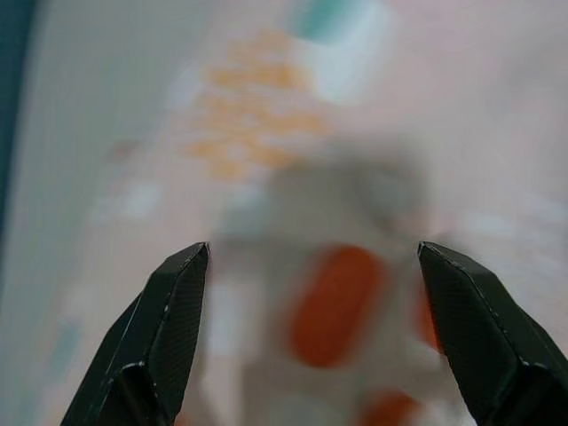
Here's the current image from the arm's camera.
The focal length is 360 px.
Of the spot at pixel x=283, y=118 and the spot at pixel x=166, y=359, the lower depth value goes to the spot at pixel x=166, y=359.
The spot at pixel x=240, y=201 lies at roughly 5 in from the camera.
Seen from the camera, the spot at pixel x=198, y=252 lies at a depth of 4 in.
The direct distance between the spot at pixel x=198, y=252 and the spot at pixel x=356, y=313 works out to 2 in.
